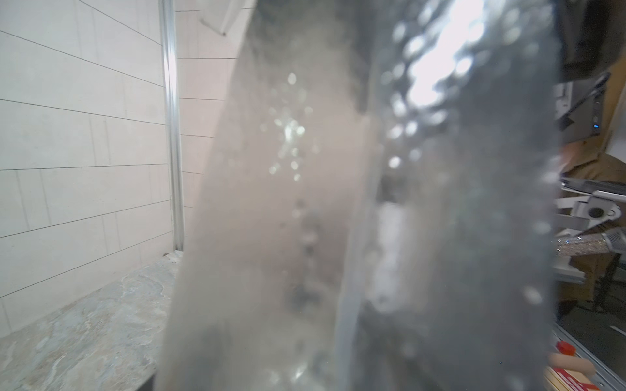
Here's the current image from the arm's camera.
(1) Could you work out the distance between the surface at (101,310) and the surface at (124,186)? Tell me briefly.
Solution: The straight-line distance between the surface at (101,310) and the surface at (124,186) is 32.4 cm.
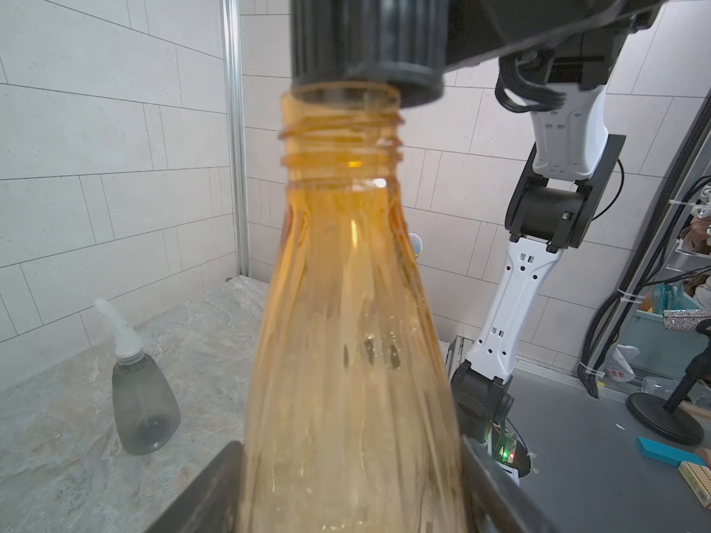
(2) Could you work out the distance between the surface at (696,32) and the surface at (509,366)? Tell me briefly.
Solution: The straight-line distance between the surface at (696,32) and the surface at (509,366) is 60.8 cm.
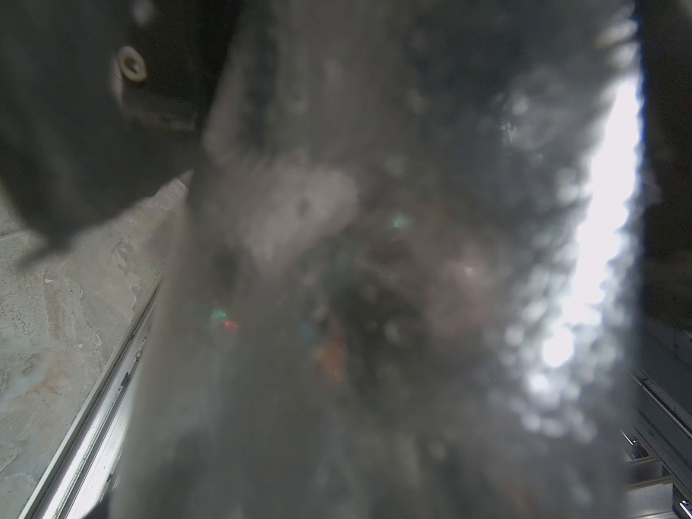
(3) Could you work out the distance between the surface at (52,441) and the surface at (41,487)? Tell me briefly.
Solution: The straight-line distance between the surface at (52,441) and the surface at (41,487) is 3.5 cm.
